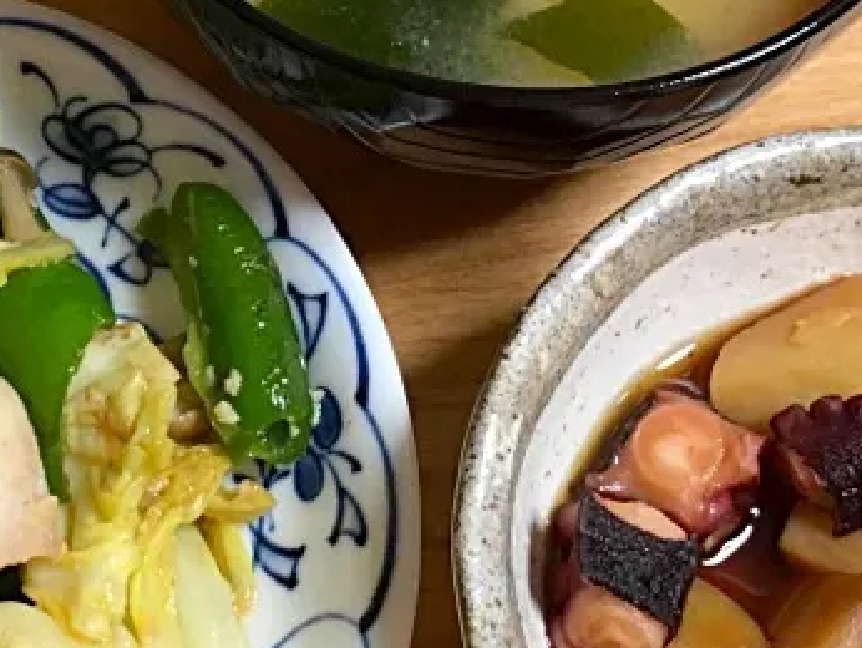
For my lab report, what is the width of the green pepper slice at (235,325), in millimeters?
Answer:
16 mm
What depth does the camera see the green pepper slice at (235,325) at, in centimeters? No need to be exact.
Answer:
37 cm
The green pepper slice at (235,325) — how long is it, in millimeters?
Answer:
42 mm
